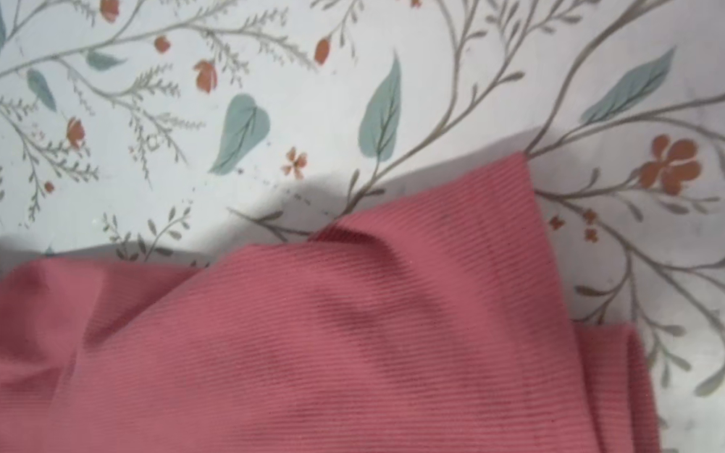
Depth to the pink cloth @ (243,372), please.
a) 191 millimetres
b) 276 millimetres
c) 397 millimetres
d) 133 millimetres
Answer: a
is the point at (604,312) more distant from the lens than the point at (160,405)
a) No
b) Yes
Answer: a
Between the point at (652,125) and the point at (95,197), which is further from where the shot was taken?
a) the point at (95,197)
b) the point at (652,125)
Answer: a
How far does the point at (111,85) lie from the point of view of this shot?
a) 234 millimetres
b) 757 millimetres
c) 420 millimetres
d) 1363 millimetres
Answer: a
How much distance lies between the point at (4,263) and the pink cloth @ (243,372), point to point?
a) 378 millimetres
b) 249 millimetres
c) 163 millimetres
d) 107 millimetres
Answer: c
